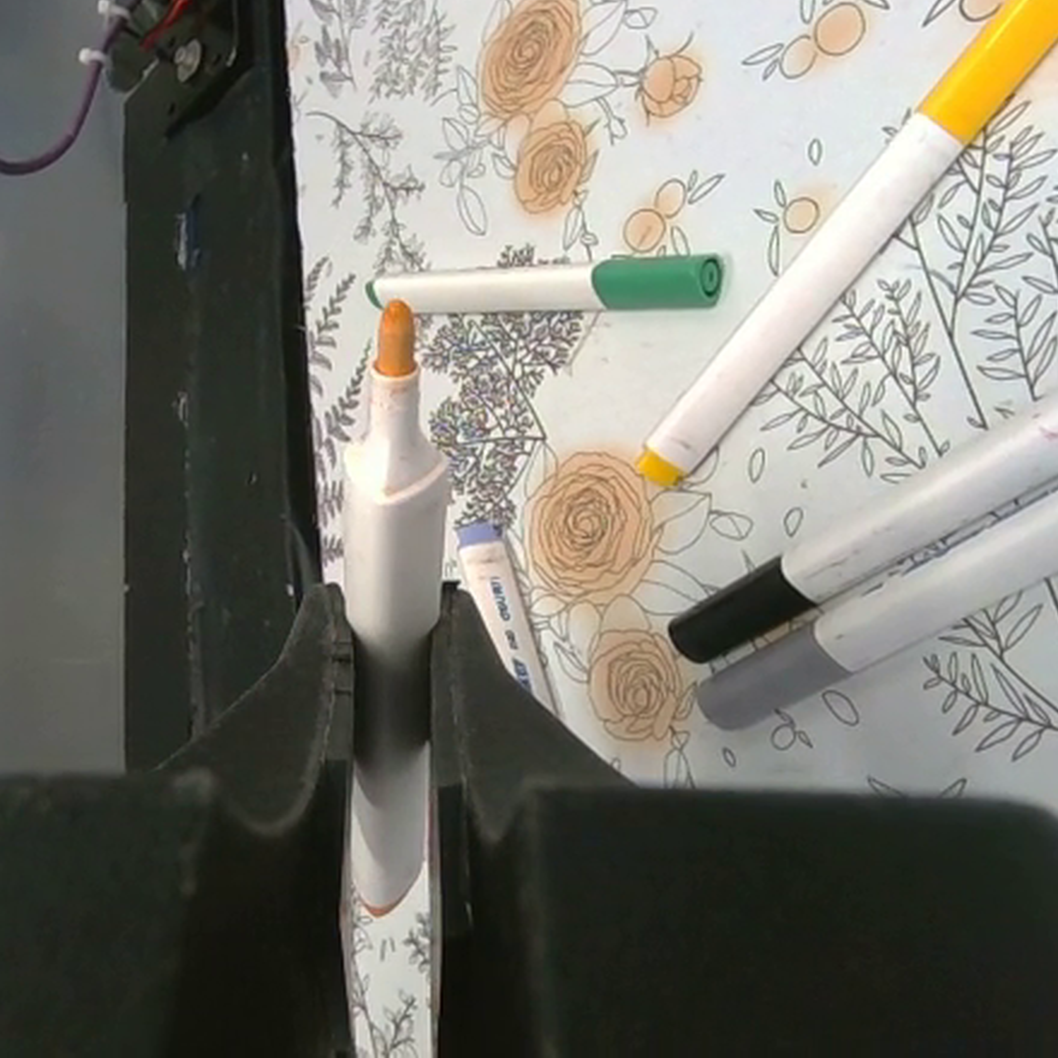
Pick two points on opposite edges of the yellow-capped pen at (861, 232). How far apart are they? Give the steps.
Real size: about 1.2 cm
Edge pixels: (835, 210), (881, 249)
Size in the image = sqrt((881 - 835)^2 + (249 - 210)^2) = 60 px
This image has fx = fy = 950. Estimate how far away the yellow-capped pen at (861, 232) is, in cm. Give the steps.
Distance = focal length * real size / size in the image = 950 * 1.2 / 60 = 19.0 cm
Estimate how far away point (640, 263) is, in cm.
23.3
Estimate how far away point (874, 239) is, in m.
0.193
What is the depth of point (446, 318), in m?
0.292
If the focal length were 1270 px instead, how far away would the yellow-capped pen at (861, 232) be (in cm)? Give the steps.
Distance = focal length * real size / size in the image = 1270 * 1.2 / 60 = 25.4 cm
